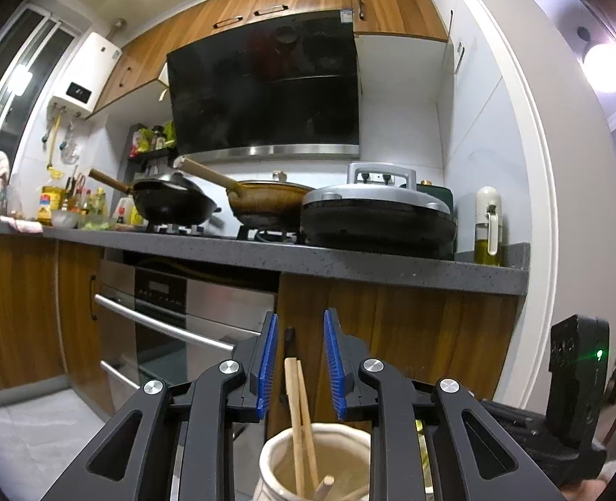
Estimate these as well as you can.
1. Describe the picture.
A gripper with blue-tipped fingers reaches toward light wooden sticks in a cream container, with a kitchen counter holding pans and bottles behind it.
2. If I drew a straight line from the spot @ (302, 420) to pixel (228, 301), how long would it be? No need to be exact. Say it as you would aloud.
thirty-four centimetres
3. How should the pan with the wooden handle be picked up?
Grip it firmly by the handle and keep it level, since it may be hot.
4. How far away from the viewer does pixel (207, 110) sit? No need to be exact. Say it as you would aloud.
ninety-six centimetres
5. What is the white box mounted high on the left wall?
Probably a water heater
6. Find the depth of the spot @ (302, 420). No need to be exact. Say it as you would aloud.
fifteen centimetres
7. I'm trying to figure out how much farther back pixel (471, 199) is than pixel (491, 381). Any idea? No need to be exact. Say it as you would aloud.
twenty-eight centimetres
